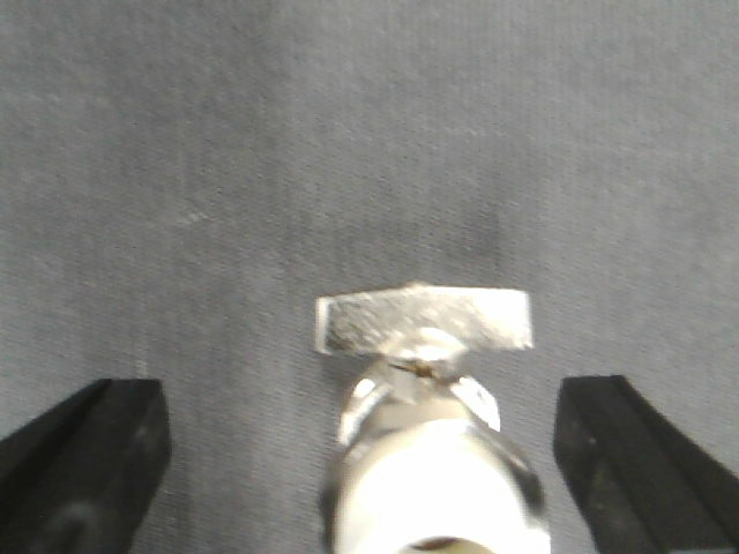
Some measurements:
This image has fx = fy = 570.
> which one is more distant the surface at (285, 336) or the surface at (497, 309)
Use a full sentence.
Measured from the camera, the farther of the surface at (285, 336) and the surface at (497, 309) is the surface at (285, 336).
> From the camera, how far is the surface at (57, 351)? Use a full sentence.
The estimated depth of the surface at (57, 351) from the camera is 16.7 centimeters.
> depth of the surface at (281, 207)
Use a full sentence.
From the lens, the surface at (281, 207) is about 16.2 centimeters away.
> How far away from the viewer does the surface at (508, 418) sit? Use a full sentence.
The camera sees the surface at (508, 418) at a depth of 16.8 centimeters.
